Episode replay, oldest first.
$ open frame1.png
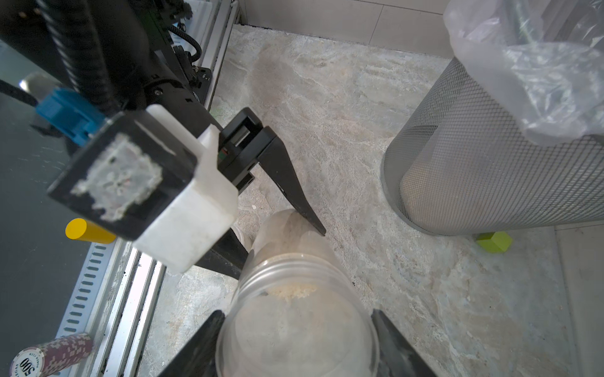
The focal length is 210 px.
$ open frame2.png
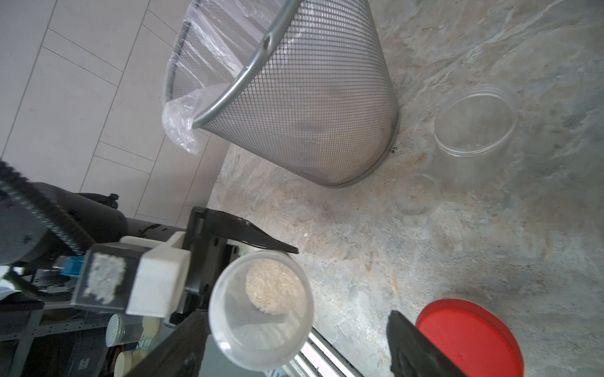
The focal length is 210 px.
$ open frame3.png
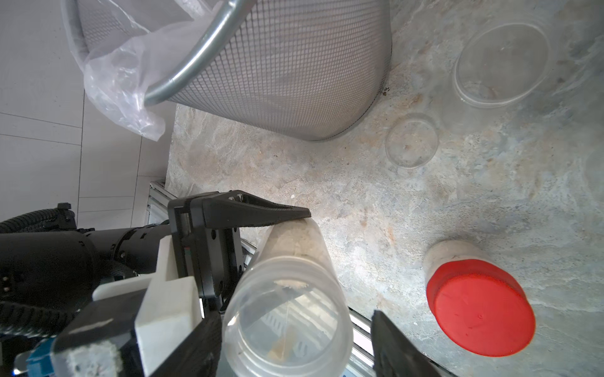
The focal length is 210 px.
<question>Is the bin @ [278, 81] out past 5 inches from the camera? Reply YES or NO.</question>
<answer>YES</answer>
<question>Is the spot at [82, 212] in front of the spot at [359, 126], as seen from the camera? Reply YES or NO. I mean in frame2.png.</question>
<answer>YES</answer>
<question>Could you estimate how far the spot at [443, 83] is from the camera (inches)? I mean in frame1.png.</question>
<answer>9.7</answer>
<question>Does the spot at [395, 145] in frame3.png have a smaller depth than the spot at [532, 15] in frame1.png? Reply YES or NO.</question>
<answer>NO</answer>
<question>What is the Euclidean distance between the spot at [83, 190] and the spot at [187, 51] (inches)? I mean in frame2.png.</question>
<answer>20.1</answer>
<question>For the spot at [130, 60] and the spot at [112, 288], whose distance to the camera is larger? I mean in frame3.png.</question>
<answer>spot at [130, 60]</answer>
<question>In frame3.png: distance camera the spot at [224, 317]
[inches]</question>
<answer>3.5</answer>
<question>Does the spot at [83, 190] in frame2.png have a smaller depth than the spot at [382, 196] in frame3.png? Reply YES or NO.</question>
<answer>NO</answer>
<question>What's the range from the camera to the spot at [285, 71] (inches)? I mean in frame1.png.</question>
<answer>19.8</answer>
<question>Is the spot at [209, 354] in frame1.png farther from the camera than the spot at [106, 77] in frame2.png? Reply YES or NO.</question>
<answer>NO</answer>
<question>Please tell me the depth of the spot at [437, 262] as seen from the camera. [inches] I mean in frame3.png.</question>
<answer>8.9</answer>
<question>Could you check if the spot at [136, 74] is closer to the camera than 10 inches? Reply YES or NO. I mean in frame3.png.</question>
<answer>YES</answer>
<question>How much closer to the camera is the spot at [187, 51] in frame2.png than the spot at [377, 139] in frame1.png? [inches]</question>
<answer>5.8</answer>
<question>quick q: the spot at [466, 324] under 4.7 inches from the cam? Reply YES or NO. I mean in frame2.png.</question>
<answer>NO</answer>
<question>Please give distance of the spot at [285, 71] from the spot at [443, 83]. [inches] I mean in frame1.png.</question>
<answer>14.2</answer>
